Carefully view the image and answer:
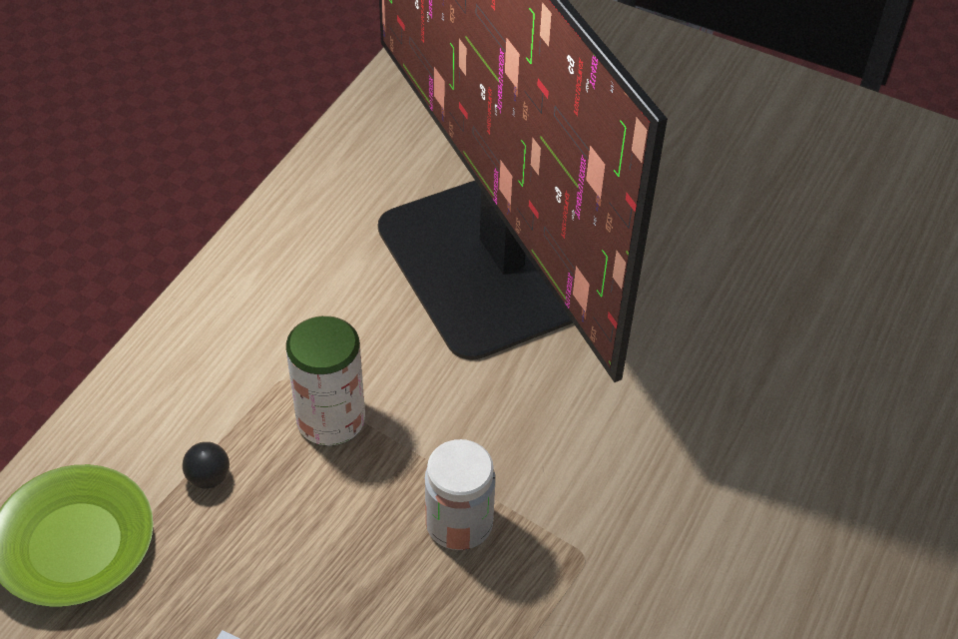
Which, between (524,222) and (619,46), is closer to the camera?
(524,222)

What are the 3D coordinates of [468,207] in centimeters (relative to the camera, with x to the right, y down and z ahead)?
(-1.1, -12.1, 148.5)

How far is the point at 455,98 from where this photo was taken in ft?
4.413

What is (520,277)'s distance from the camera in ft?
4.674

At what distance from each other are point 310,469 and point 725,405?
1.332ft

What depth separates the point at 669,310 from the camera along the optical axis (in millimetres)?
1414

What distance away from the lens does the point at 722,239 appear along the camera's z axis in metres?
1.478

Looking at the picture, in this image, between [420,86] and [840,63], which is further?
[840,63]

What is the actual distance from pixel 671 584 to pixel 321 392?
1.162ft

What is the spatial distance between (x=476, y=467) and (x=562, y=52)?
35.6 centimetres

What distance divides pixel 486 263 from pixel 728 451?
1.057ft

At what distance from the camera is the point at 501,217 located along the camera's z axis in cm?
134.3

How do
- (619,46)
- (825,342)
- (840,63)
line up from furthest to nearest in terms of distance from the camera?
(840,63)
(619,46)
(825,342)

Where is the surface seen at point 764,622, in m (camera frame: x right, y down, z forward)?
(0.249, 0.264, 1.195)

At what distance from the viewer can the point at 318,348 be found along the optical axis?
1.218m

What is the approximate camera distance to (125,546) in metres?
1.219

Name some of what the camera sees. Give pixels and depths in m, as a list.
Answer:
- ball [206,464]: 1.237 m
- jar [459,494]: 1.158 m

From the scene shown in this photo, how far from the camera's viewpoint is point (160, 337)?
54.21 inches
